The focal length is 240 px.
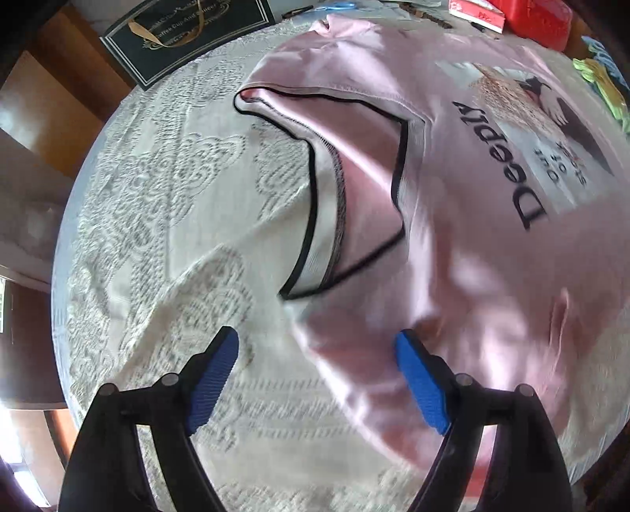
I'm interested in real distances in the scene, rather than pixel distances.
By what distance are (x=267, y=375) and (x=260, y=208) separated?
7.3 cm

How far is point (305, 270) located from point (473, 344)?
7.5 centimetres

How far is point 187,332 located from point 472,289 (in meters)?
0.126

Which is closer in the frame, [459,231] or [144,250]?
[459,231]

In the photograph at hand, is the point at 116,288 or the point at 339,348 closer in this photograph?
the point at 339,348

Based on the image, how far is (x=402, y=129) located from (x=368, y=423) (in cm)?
13.5

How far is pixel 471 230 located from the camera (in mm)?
87

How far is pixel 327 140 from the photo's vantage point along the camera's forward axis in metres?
0.108

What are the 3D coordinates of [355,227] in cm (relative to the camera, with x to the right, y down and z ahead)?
(1.7, -1.5, 9.7)

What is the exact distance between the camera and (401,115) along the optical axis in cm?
10.7

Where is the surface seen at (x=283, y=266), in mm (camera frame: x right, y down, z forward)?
(-12, 1, 98)

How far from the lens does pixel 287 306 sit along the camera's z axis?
94 mm

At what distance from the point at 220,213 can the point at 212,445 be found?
11.5 cm

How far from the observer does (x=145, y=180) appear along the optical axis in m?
0.135

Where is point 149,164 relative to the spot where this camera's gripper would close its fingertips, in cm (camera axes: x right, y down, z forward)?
(-12.1, -11.0, 0.8)

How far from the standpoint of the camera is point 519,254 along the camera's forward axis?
0.261ft

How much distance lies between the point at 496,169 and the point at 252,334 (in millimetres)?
141

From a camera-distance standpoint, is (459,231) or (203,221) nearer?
(459,231)

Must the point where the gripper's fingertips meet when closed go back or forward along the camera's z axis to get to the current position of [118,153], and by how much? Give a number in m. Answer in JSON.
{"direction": "forward", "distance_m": 0.030}

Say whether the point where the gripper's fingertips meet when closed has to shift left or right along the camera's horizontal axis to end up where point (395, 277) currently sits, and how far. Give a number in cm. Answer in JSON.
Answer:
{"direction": "right", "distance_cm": 3.2}

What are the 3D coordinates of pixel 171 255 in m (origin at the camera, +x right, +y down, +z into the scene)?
(-0.074, -0.005, 0.112)

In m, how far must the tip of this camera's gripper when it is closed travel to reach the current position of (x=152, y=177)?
0.147

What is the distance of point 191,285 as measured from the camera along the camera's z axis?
105mm

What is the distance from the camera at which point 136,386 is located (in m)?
0.099

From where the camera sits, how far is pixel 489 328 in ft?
0.254
